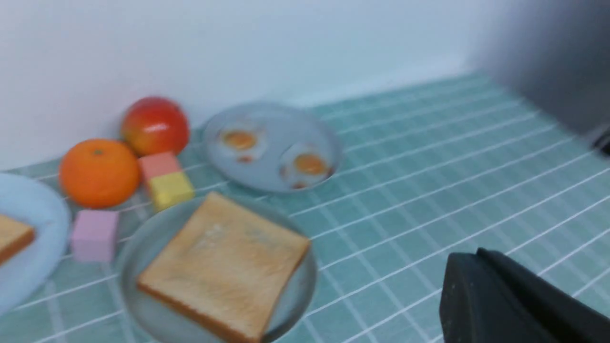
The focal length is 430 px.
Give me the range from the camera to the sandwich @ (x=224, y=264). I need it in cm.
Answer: 37.8 centimetres
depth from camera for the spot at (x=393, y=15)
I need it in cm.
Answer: 67.1 centimetres
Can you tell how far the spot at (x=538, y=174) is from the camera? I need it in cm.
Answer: 69.5 centimetres
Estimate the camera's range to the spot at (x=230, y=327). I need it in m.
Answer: 0.346 metres
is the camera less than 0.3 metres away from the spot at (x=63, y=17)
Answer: no
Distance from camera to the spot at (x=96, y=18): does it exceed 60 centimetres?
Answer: no
